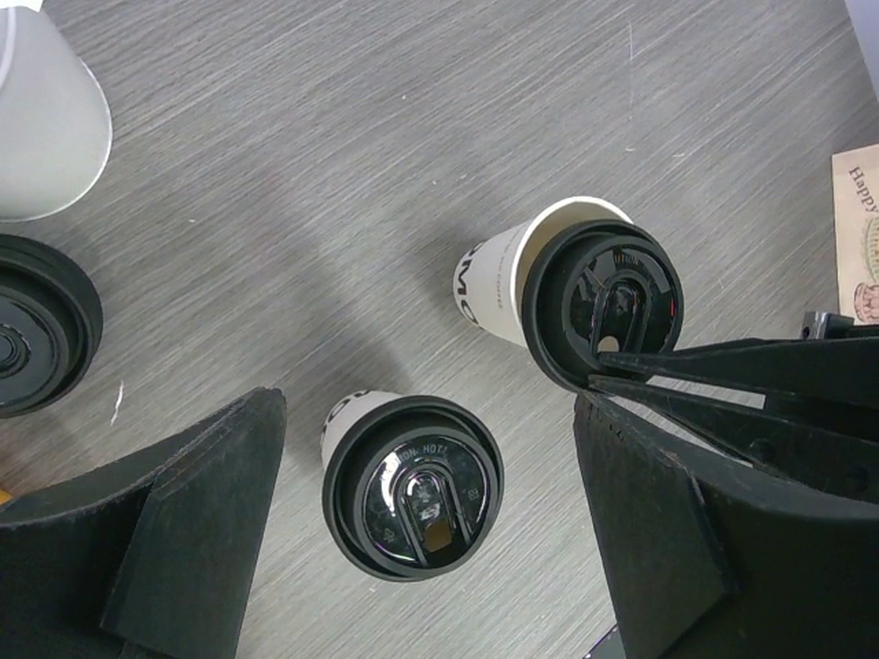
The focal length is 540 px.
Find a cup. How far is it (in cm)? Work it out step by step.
Location: (414, 467)
Edges: (412, 396), (412, 580)
Apparent size = 580 - 396 = 184 px
Real size ≈ 8.2 cm
Distance = focal length × real size / apparent size = 540 × 8.2 / 184 = 24.1 cm
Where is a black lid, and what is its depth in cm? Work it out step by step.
Location: (602, 282)
Edges: (523, 332), (671, 265)
Apparent size = √((671 - 523)² + (332 - 265)²) = 162 px
Real size ≈ 7.7 cm
Distance = focal length × real size / apparent size = 540 × 7.7 / 162 = 25.7 cm
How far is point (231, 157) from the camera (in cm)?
31.7
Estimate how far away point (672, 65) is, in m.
0.424
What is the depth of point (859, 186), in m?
0.479
